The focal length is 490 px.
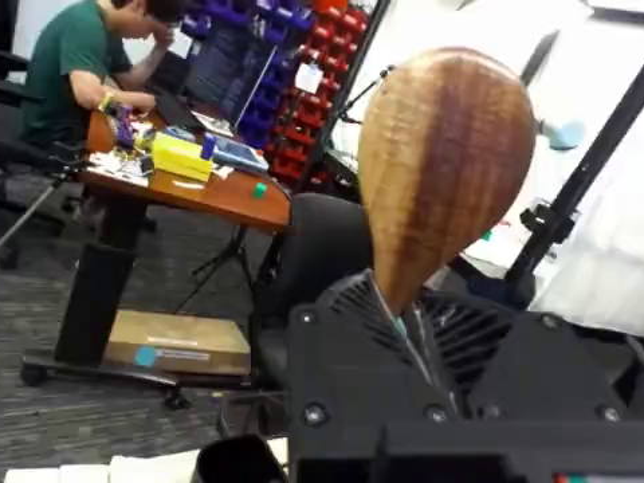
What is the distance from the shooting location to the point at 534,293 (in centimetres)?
148.5

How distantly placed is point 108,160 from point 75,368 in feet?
2.236

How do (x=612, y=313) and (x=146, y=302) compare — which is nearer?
(x=612, y=313)

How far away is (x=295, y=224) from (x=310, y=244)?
7.0 centimetres

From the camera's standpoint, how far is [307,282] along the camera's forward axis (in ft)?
4.611

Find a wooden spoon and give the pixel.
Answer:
(446, 175)

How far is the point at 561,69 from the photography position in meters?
2.087

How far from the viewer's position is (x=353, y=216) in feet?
4.985

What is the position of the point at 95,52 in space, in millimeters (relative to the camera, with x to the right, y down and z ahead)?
(-826, -690, 1729)

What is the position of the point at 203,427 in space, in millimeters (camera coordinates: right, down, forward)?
(-404, 632, 1626)

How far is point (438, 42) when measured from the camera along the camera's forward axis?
2184 mm

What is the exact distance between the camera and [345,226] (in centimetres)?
147.4

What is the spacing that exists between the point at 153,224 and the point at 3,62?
1.129 m

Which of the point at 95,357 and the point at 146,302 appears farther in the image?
the point at 146,302

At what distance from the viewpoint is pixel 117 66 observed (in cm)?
203.6

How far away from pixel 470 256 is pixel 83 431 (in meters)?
1.334

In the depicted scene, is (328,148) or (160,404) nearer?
(160,404)

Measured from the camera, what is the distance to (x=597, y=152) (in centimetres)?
131.4
